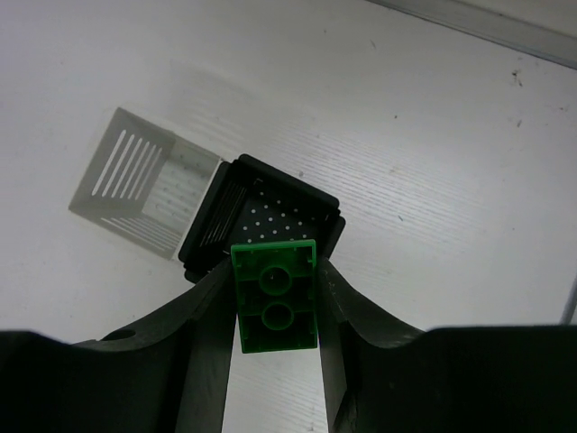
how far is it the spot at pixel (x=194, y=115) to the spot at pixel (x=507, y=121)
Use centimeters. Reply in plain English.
The spot at pixel (x=507, y=121) lies at a distance from the spot at pixel (x=194, y=115) of about 28.4 centimeters.

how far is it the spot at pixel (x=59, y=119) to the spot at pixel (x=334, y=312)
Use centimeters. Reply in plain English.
The spot at pixel (x=334, y=312) lies at a distance from the spot at pixel (x=59, y=119) of about 35.4 centimeters.

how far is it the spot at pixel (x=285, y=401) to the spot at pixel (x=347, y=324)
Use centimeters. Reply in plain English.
The spot at pixel (x=347, y=324) lies at a distance from the spot at pixel (x=285, y=401) of about 28.6 centimeters.

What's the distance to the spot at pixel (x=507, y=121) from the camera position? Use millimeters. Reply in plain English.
The camera is separated from the spot at pixel (x=507, y=121) by 318 millimeters.

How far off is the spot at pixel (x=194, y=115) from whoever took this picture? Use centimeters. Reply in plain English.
Looking through the camera, the spot at pixel (x=194, y=115) is about 32.7 centimeters away.

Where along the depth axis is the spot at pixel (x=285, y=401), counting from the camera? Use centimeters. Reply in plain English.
The distance between the lens and the spot at pixel (x=285, y=401) is 32.5 centimeters.

